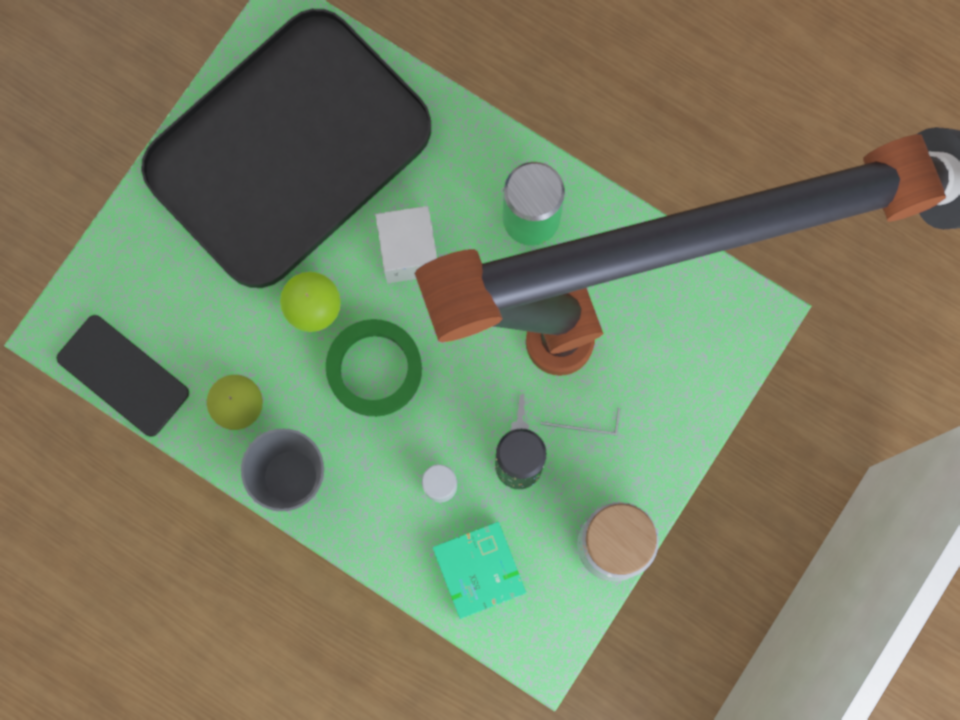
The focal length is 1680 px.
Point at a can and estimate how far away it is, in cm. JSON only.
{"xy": [533, 203], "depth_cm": 180.7}
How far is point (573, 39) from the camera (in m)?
2.618
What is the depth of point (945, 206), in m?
1.687
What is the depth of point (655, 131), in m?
2.593
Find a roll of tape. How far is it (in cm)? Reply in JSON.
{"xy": [366, 332], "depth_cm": 188.4}
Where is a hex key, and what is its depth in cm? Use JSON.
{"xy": [587, 429], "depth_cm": 188.6}
